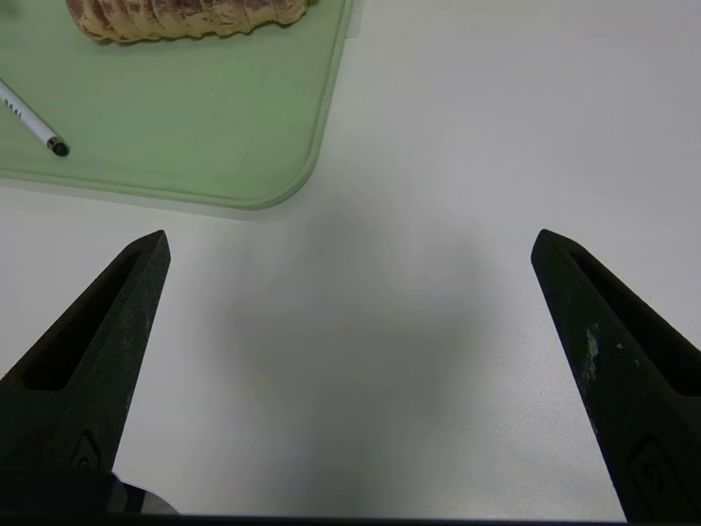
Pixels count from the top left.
The distance between the camera and the point at (506, 267) comes out to 21.6 cm.
The 3D distance between the point at (506, 267) and the point at (258, 116) comes to 14.9 cm.
The range from the camera to the point at (429, 26) is 25.4 cm.
From the viewpoint of this photo, the point at (258, 116) is 25.4 cm away.
From the viewpoint of this photo, the point at (223, 368) is 22.4 cm away.
